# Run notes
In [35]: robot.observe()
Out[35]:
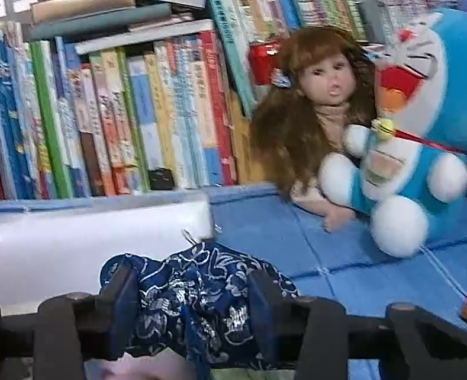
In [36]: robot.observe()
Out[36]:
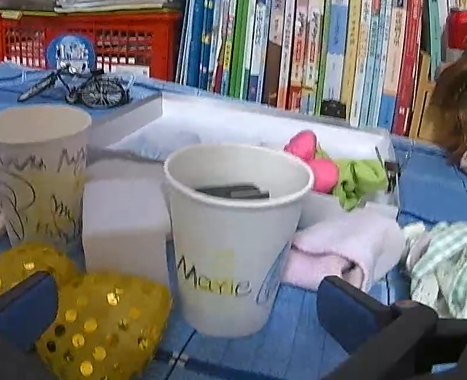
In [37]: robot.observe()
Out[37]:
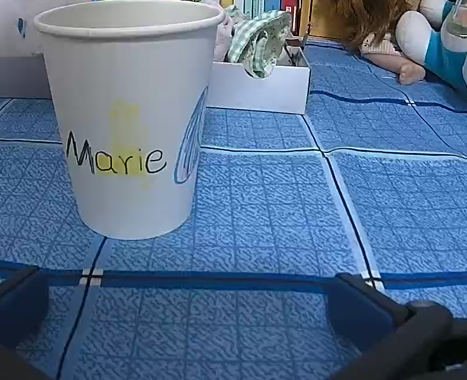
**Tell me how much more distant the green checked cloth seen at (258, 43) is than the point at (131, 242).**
about 14.4 cm

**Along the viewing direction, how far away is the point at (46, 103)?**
about 29.9 cm

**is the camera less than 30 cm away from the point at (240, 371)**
yep

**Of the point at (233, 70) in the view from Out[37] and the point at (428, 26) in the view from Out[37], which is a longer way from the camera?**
the point at (428, 26) in the view from Out[37]

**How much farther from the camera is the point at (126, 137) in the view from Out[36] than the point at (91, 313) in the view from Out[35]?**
39.9 cm

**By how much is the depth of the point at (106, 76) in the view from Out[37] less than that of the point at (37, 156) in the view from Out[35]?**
48.5 cm

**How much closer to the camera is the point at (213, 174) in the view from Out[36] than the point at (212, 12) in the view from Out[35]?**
35.6 cm

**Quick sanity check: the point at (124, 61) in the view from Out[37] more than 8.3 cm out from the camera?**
yep

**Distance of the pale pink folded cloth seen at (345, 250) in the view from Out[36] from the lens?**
about 25.3 cm

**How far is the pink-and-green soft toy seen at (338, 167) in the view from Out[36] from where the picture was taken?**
about 33.0 cm

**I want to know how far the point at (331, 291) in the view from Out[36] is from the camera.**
about 12.1 cm

